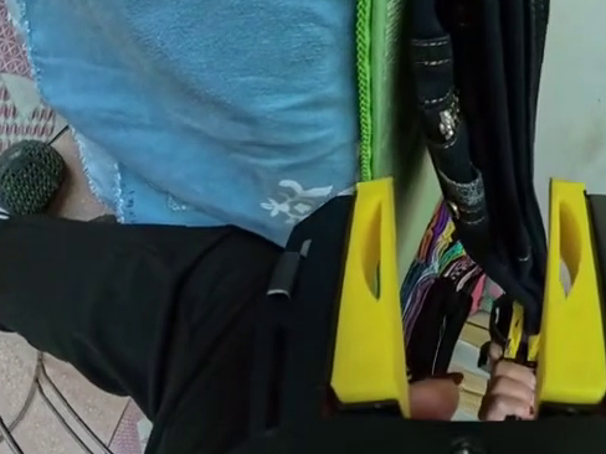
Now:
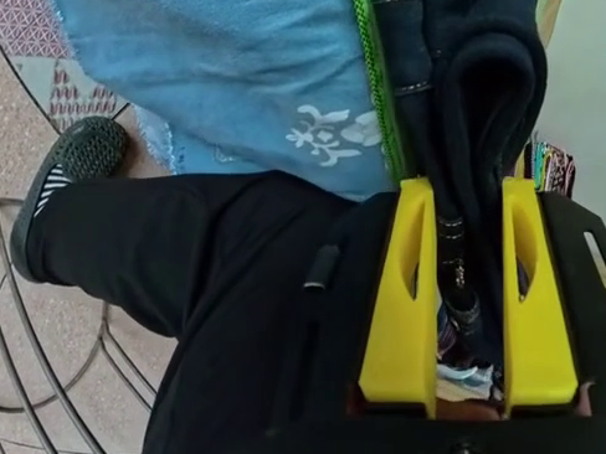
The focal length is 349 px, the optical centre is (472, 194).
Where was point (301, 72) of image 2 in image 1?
[289, 151]
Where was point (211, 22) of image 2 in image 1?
[194, 91]
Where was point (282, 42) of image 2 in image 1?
[276, 123]
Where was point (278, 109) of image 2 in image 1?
[258, 179]
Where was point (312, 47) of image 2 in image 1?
[306, 131]
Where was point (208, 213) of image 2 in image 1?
[171, 278]
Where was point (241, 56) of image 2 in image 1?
[228, 124]
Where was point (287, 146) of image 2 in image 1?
[260, 214]
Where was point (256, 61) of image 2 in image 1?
[244, 133]
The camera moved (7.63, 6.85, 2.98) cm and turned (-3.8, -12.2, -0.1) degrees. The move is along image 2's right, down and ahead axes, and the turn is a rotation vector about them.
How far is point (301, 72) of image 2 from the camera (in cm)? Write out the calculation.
Same point in image 1: (289, 151)
Lens distortion: too large to triangulate
Estimated depth ≈ 37.1 cm
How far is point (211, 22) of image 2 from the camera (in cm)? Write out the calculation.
Same point in image 1: (194, 91)
Lens distortion: too large to triangulate
Estimated depth ≈ 30.9 cm
